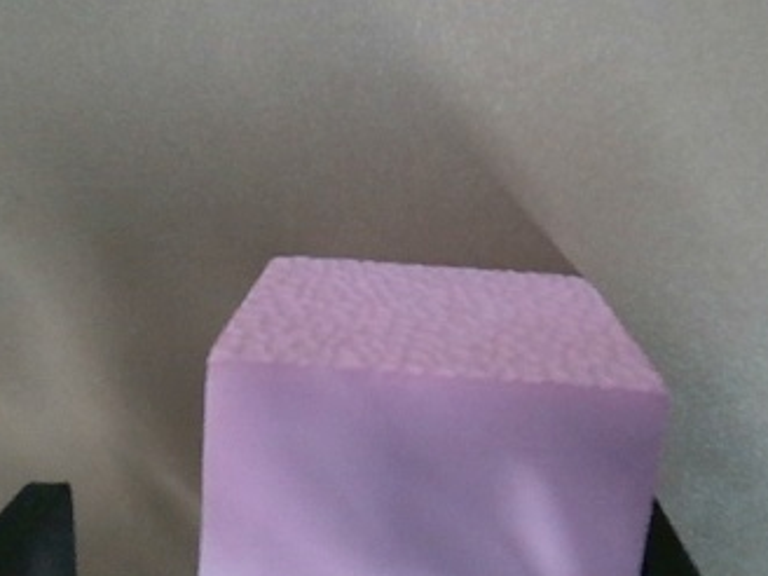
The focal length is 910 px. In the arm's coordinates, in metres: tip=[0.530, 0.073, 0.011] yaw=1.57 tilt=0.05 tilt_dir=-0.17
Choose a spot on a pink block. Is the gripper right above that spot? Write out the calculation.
Pink block: at (434, 436)
Spot straight below the gripper: (341, 538)
Error right in the picture: about 0.016 m
Error up in the picture: about 0.037 m
Picture right, in the arm's axes = (cos(yaw), sin(yaw)) = (cos(1.57), sin(1.57)) = (0.001, 1.000)
Picture up, in the arm's axes = (-sin(yaw), cos(yaw)) = (-1.000, 0.001)
Move = error right * picture right + error up * picture up = 0.016 * (0.001, 1.000) + 0.037 * (-1.000, 0.001) = (-0.037, 0.016) m
New position = tip + move = (0.530, 0.073) + (-0.037, 0.016) = (0.493, 0.089) m
Distance to move = sqrt((-0.037)^2 + 0.016^2) = 0.040 m
Lined up (within 0.02 m)? 0.040 >= 0.02, so no
